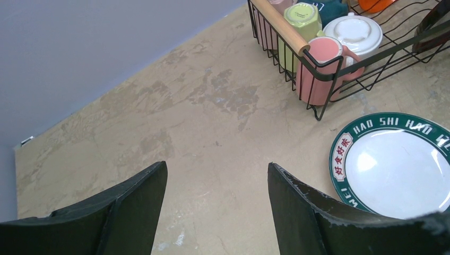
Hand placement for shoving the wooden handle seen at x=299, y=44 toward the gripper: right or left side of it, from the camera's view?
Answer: right
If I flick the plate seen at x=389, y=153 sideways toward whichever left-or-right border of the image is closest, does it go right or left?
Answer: right
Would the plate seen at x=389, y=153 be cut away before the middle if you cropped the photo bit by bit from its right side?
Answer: yes
